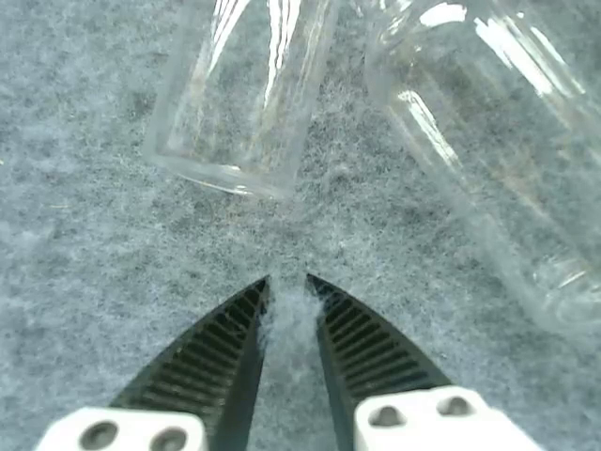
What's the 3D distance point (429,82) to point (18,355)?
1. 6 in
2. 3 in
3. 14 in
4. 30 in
1
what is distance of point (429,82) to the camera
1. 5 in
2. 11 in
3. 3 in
1
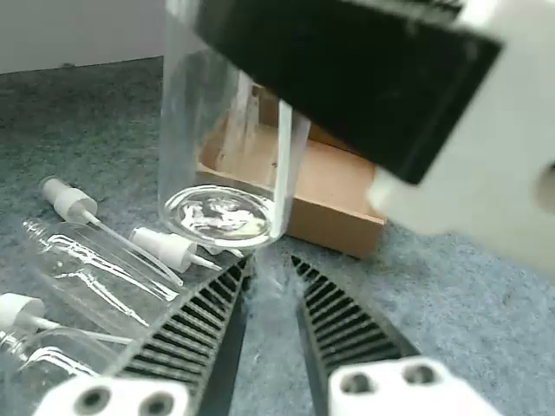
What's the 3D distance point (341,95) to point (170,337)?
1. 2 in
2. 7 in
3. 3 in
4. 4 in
3
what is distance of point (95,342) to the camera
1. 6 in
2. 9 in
2
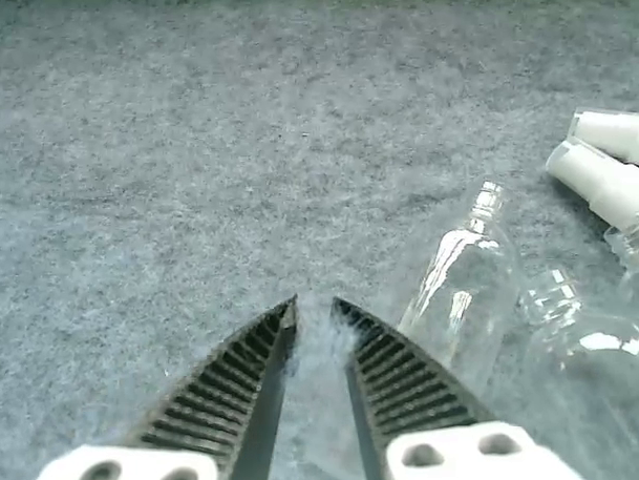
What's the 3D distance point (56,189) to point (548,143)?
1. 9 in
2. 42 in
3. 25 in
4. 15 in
1
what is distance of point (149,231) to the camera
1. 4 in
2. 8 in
2
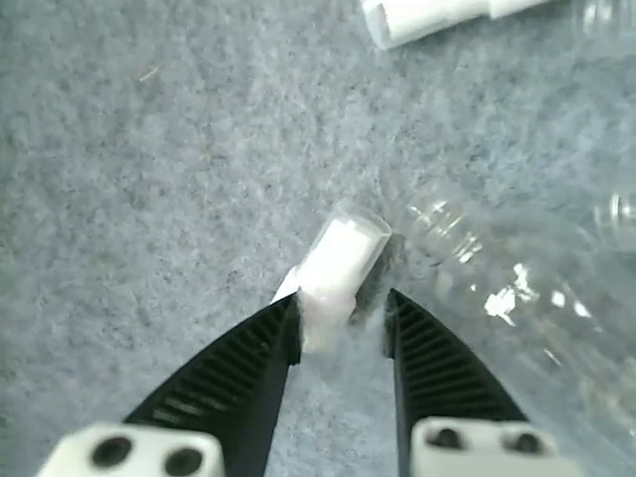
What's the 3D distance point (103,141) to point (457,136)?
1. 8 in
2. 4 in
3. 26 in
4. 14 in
2
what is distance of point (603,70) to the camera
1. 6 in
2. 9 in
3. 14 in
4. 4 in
4
